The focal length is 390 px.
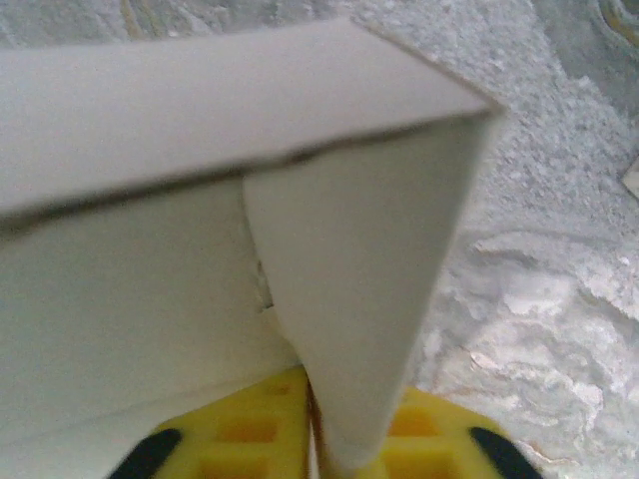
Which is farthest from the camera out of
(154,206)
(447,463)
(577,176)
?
(577,176)

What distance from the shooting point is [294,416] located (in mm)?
69

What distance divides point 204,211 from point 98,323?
0.138 ft

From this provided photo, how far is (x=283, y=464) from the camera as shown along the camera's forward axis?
0.056 m

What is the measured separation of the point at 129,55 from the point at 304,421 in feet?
0.316

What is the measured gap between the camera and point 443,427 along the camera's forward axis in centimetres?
6.6

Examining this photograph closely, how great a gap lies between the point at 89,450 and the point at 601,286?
16.8 centimetres

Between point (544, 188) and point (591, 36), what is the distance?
0.045m

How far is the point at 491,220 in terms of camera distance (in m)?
0.117

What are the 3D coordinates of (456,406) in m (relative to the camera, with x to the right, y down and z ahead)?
(0.025, 0.031, 0.071)

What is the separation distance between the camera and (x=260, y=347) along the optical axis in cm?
11.7

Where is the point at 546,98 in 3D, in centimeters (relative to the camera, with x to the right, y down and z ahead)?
(6.6, -4.1, 11.3)

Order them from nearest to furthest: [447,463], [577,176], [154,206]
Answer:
[447,463]
[154,206]
[577,176]

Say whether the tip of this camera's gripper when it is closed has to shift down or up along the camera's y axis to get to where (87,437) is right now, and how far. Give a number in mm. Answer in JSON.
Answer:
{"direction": "down", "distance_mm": 23}

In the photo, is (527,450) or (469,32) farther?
(527,450)

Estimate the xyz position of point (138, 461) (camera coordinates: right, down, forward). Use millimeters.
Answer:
(-27, 33, 57)

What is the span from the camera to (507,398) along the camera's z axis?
12.9 cm

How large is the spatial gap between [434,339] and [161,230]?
0.087 meters

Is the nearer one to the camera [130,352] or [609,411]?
[130,352]

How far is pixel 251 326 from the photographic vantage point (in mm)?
115

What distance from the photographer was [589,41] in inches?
4.38

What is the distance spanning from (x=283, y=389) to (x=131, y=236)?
55 mm

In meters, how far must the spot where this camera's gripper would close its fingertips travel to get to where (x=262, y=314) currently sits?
0.030

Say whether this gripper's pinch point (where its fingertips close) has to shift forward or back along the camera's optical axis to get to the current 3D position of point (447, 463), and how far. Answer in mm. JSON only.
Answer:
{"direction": "back", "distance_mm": 34}

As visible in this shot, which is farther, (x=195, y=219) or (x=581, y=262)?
(x=581, y=262)

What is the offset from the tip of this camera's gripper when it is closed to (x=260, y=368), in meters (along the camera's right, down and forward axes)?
(-0.020, 0.004, 0.026)

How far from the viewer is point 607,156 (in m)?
0.118
